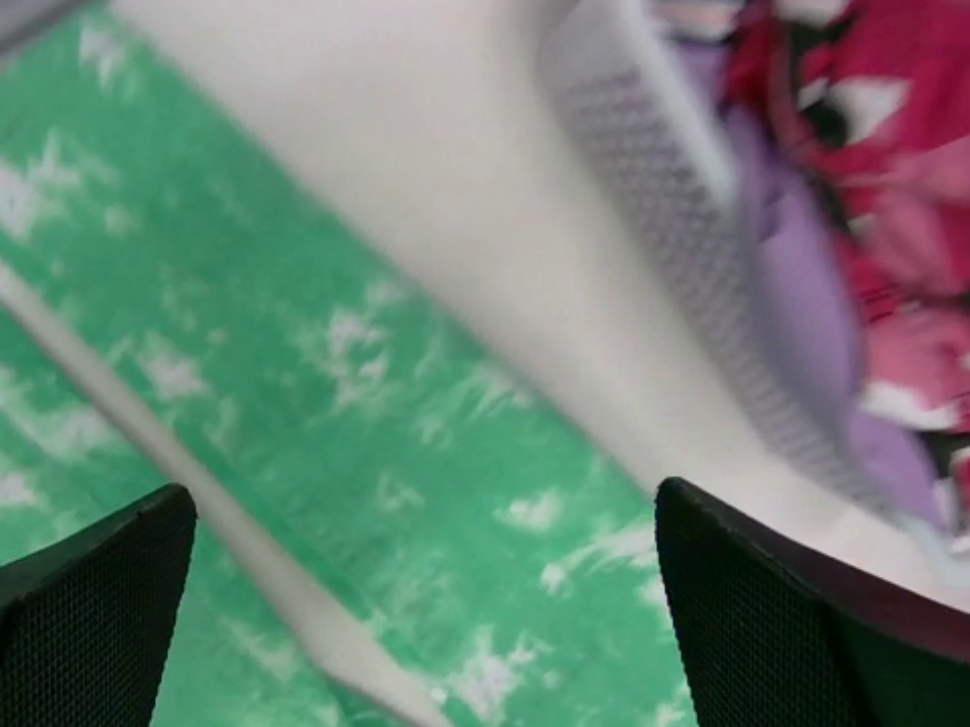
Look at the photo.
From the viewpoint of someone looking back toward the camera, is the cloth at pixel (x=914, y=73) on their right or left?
Left
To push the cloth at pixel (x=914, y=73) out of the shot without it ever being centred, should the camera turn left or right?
Left
